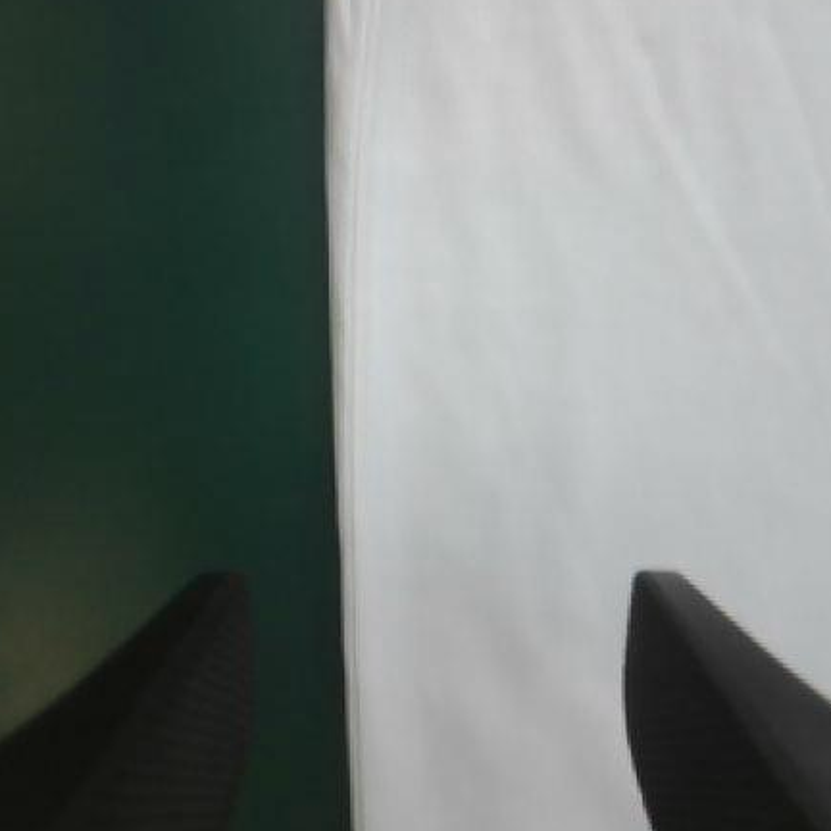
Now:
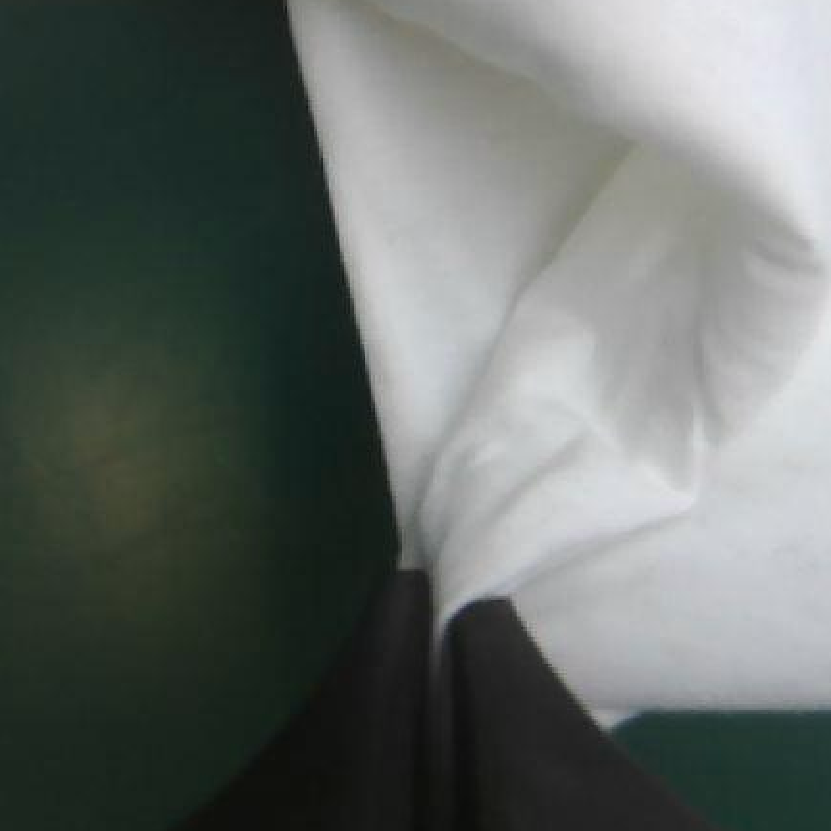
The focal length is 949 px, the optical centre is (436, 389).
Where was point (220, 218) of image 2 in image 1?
[135, 202]
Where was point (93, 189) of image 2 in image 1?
[46, 178]
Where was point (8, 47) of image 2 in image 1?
[3, 81]
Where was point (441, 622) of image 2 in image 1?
on the gripper
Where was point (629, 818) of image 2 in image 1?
on the gripper
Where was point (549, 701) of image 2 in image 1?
on the gripper
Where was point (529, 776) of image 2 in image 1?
on the gripper
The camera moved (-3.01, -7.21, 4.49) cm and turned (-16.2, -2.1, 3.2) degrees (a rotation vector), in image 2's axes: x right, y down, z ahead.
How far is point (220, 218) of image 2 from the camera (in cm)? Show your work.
Match in image 1: (135, 202)
Lens distortion: small
Without the rotation = (135, 202) rotated by (16.2, 2.1, -3.2) degrees = (126, -79)
Parallax in y = -79 − 218 = -297 px
Pixels from centre = -79 − 389 = -468 px
Depth = (focal length × move down − pixels from centre × move ahead) ÷ parallax = (949 × (-7.21) − (-468) × 4.49) ÷ (-297) = (-6842.29 − (-2101.32)) ÷ (-297) = -4740.97 ÷ (-297) = 16.0 cm
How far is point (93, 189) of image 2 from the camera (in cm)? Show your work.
Match in image 1: (46, 178)
Lens distortion: small
Without the rotation = (46, 178) rotated by (16.2, 2.1, -3.2) degrees = (27, -100)
Parallax in y = -100 − 189 = -289 px
Pixels from centre = -100 − 389 = -489 px
Depth = (focal length × move down − pixels from centre × move ahead) ÷ parallax = (949 × (-7.21) − (-489) × 4.49) ÷ (-289) = (-6842.29 − (-2195.61)) ÷ (-289) = -4646.68 ÷ (-289) = 16.1 cm
